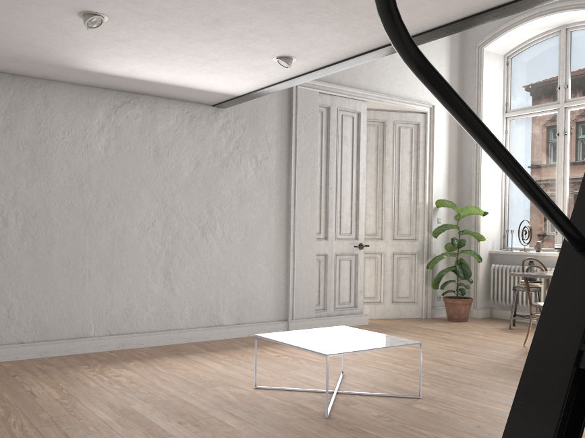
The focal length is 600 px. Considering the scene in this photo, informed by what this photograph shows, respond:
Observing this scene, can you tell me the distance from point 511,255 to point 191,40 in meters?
5.72

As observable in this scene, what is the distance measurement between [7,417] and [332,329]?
7.56 feet

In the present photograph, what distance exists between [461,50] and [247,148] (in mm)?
3953

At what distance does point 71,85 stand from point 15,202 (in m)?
1.17

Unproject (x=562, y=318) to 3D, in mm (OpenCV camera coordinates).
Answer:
(432, 159, 952)

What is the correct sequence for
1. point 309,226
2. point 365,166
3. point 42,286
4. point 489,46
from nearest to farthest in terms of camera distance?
point 42,286, point 309,226, point 365,166, point 489,46

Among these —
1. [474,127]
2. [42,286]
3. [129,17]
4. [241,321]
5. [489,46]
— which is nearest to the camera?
[474,127]

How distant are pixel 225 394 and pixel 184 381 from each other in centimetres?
51

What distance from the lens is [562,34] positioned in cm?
789

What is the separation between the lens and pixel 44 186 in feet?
17.5

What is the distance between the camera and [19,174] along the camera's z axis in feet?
17.1

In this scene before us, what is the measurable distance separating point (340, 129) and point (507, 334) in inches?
123

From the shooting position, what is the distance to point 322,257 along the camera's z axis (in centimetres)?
718

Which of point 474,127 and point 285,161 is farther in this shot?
point 285,161

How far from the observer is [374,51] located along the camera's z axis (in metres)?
4.30

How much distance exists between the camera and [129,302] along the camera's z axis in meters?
5.76

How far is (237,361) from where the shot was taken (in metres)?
5.24

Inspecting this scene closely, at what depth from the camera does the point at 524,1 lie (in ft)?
10.9

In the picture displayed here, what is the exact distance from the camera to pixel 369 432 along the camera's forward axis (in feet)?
11.2

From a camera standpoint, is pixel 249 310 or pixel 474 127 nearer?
pixel 474 127

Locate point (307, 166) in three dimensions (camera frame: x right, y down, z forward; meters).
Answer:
(0.17, -0.62, 7.01)

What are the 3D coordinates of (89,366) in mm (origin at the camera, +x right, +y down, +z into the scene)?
(-1685, 1229, 4937)

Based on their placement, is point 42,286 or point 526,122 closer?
point 42,286
